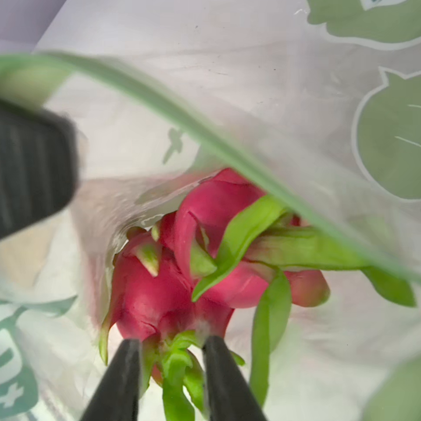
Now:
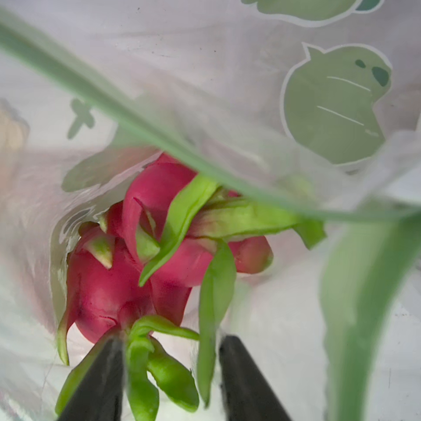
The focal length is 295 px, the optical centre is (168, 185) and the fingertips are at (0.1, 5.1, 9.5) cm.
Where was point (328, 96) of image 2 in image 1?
[410, 126]
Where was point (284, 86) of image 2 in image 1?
[358, 114]
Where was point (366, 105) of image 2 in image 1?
out of view
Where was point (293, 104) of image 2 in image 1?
[367, 134]
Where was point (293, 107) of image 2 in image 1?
[368, 137]
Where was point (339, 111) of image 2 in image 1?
out of view
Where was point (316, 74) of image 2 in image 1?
[396, 102]
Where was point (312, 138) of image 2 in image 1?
[389, 171]
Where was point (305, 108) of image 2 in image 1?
[381, 139]
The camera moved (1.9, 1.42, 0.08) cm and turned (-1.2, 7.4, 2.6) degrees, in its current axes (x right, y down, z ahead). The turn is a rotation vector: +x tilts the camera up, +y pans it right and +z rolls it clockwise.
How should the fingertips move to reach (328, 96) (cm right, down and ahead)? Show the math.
Match in image 1: (410, 126)
Lens distortion: small
Corrected for the turn = (410, 126) rotated by (1.2, -7.4, -2.6) degrees = (350, 116)
Shift in x = 350 - 328 = 22 px
Pixels from centre = 350 - 168 = 182 px
Depth = (focal length · move right - pixels from centre · move ahead) / shift = (295 · 1.9 - 182 · 0.08) / 22 = (560.5 - 14.56) / 22 = 545.94 / 22 = 24.8 cm
Right of the camera ≈ 13.4 cm
Down from the camera ≈ -7.0 cm
Offset = (right, down, depth) - fingertips = (13.4, -7.0, 24.8) - (0.1, 5.1, 9.5) = (13.3, -12.1, 15.3) cm
Between the fingers? no
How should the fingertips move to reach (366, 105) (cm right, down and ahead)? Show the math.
Match in image 1: out of view, so can't triangulate
Depth by eye ≈ 25.3 cm
Right of the camera ≈ 17.0 cm
Down from the camera ≈ -6.4 cm
Offset = (right, down, depth) - fingertips = (17.0, -6.4, 25.3) - (0.1, 5.1, 9.5) = (16.9, -11.5, 15.8) cm
Between the fingers? no
